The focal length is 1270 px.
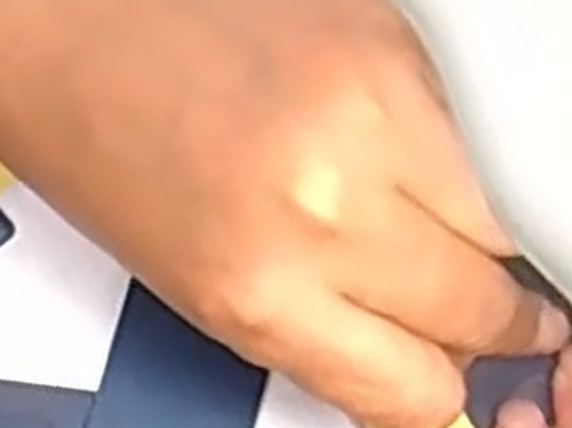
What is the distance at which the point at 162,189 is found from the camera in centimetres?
21.9

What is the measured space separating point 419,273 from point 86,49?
0.232 feet

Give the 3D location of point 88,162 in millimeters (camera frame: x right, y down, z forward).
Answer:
(-36, -9, 229)

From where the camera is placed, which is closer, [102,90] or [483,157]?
[483,157]

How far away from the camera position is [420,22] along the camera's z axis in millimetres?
124

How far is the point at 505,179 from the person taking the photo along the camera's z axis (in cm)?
12.5

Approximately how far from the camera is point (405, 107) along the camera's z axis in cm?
21.9

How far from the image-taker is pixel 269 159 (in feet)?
0.688

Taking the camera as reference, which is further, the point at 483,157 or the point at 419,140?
the point at 419,140

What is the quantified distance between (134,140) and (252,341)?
4.1 cm

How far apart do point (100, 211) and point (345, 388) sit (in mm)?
54

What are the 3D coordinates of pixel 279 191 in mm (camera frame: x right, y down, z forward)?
(-1, -4, 210)

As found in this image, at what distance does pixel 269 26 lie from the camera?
0.217 meters

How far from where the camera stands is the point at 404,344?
0.230 meters

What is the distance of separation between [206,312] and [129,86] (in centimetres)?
4.2

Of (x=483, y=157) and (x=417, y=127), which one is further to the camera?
(x=417, y=127)

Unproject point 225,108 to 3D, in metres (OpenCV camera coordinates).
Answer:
(-0.010, -0.018, 0.214)

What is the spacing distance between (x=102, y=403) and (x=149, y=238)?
0.218ft

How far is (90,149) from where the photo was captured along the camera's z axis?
0.747 feet

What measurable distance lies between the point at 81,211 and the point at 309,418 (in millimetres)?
78

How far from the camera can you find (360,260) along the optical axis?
219 millimetres
